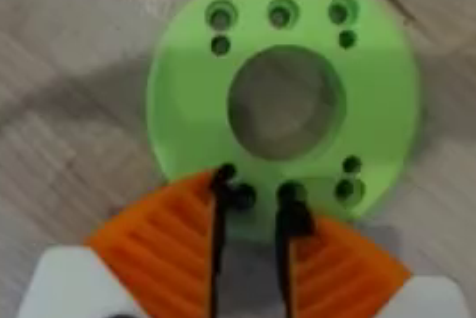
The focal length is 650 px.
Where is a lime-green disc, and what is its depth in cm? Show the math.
Location: (333, 20)
Endpoints: (149, 125), (416, 68)
Size in the image = √((416 - 149)² + (125 - 68)²) = 273 px
True size ≈ 8.8 cm
Distance from the camera = focal length × true size / size in the image = 650 × 8.8 / 273 = 21.0 cm
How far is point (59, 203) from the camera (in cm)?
21.9
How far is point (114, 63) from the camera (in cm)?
21.6
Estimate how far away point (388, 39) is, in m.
0.208
